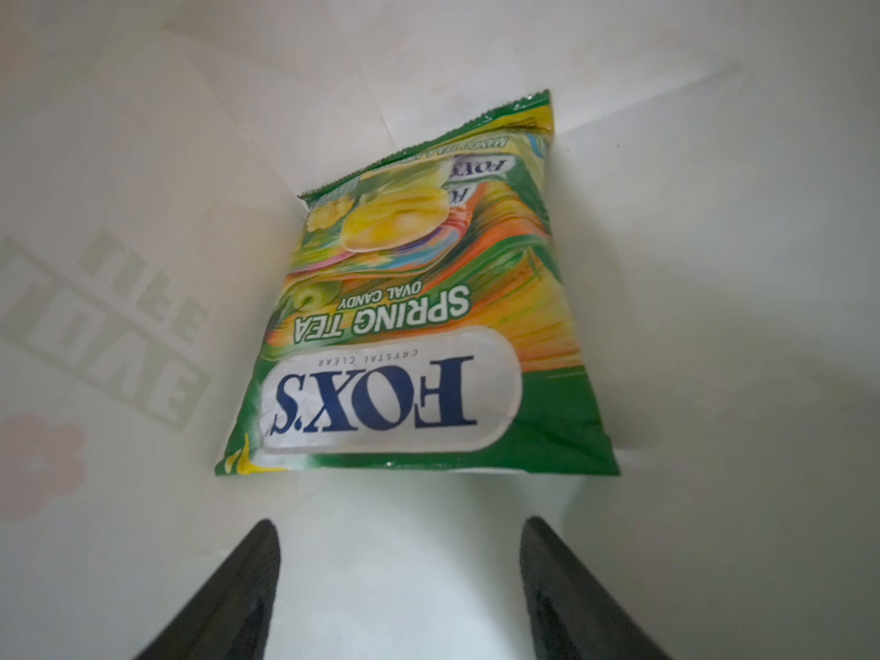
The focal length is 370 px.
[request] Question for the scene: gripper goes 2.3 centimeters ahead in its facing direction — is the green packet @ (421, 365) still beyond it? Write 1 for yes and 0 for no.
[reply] 1
